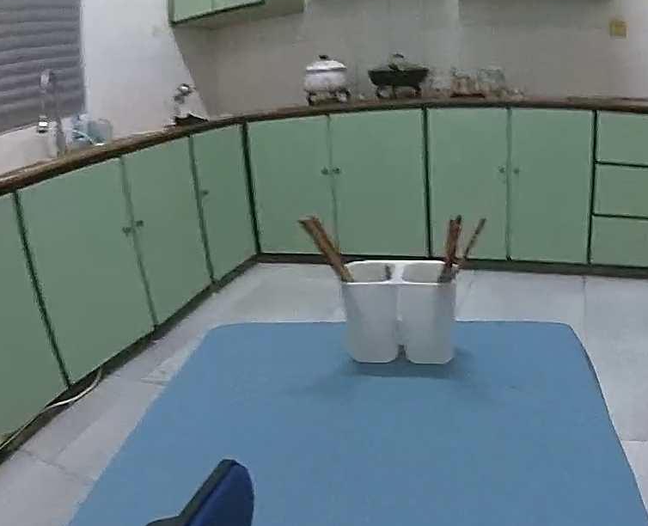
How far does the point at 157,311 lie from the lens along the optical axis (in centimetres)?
212.3

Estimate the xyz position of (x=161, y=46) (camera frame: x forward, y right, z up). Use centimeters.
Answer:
(274.4, -98.5, 121.2)

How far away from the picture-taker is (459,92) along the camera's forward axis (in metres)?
2.304

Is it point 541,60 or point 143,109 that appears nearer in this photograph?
point 541,60

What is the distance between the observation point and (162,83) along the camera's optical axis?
2.794m

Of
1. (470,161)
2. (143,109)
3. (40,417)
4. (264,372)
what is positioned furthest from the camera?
(143,109)

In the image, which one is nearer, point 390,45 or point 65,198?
point 65,198

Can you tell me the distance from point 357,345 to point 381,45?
2436 mm

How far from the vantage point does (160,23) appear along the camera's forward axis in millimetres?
2711

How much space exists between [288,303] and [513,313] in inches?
37.58

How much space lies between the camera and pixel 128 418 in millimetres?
1568

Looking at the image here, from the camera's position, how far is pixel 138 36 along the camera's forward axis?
2.576 metres

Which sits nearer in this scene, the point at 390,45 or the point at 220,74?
the point at 390,45

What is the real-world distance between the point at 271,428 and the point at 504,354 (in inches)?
13.02

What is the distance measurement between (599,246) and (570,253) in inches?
5.48

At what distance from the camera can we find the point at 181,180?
224.4cm

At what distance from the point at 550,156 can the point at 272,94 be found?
5.735 feet

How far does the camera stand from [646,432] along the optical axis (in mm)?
1141

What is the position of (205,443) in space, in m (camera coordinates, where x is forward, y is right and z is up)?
(0.594, -0.149, -0.206)

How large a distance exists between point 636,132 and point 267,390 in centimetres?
193.7

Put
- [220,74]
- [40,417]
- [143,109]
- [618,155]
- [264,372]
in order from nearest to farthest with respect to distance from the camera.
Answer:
[264,372] → [40,417] → [618,155] → [143,109] → [220,74]

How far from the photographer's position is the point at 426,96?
2336 mm

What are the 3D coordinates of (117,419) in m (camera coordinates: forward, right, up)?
(1.572, -0.694, -0.475)
